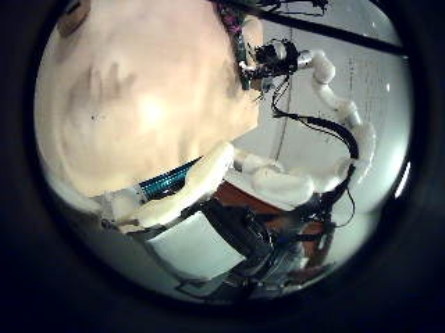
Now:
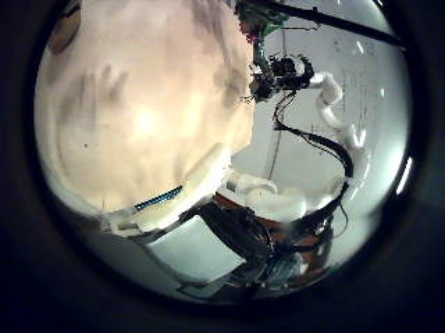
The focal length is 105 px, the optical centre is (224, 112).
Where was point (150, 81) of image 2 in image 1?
[155, 69]
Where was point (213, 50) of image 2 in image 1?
[214, 40]
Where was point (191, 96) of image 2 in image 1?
[194, 83]
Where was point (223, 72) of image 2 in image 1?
[224, 61]
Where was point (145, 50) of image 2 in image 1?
[149, 41]
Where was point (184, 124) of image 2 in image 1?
[188, 110]
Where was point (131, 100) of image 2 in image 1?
[137, 87]
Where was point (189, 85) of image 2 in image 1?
[192, 72]
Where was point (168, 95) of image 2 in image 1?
[173, 81]
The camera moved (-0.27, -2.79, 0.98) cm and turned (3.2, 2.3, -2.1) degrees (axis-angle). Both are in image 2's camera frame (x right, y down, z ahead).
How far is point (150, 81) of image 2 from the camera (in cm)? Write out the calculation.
Match in image 1: (155, 69)
Lens distortion: too large to triangulate
Estimated depth ~ 20.6 cm
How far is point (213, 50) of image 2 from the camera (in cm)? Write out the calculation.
Match in image 1: (214, 40)
Lens distortion: too large to triangulate
Estimated depth ~ 35.9 cm
